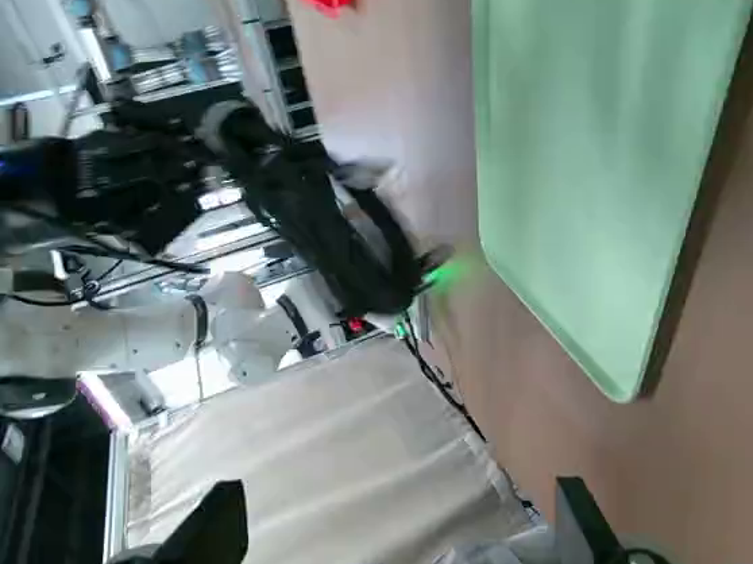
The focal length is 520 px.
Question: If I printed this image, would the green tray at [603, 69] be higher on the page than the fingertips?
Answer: yes

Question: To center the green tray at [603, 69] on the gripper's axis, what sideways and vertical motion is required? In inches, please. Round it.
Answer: 5 inches to the right, then 7 inches up

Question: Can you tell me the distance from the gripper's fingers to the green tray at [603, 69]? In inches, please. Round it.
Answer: 12 inches

